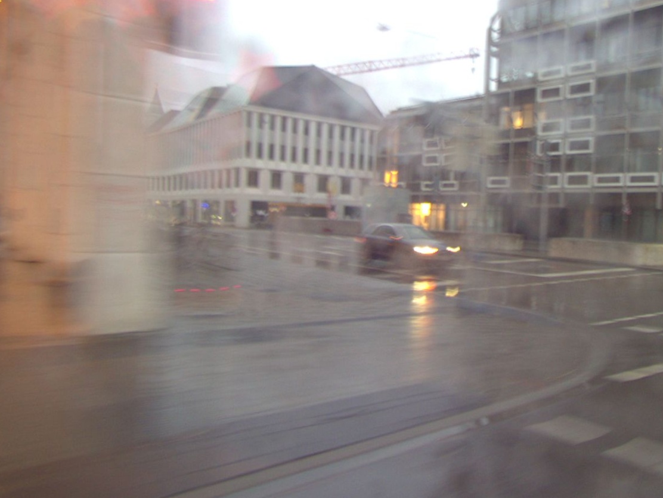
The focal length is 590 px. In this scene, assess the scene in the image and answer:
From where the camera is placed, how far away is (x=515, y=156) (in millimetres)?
51519

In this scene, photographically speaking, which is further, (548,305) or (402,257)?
(402,257)

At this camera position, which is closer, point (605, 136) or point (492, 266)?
point (492, 266)

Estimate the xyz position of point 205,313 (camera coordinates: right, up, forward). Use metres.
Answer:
(-1.90, -0.94, 9.35)

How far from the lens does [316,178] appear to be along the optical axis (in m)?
73.0

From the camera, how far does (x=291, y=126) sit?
232 ft

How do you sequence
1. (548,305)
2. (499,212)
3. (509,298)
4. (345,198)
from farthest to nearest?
(345,198)
(499,212)
(509,298)
(548,305)

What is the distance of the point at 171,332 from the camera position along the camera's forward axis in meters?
7.76

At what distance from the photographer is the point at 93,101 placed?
7.32 metres

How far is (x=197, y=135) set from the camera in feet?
265

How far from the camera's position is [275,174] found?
70.5 metres

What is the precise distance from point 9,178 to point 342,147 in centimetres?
5635

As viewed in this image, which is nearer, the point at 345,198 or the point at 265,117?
the point at 265,117

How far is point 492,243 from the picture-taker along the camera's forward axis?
91.7ft

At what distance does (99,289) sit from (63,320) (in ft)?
4.15

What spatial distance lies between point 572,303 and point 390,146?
52.7m

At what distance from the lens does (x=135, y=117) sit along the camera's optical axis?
25.1 feet

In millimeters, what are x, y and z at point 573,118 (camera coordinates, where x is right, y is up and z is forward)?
(20115, 10448, 47126)

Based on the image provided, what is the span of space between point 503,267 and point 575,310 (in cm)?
910

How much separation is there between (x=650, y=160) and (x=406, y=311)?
126 feet

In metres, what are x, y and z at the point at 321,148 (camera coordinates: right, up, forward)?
(-1.19, 11.82, 73.10)

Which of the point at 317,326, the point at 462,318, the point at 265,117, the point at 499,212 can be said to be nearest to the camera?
the point at 317,326

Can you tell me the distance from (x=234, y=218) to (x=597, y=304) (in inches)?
2334
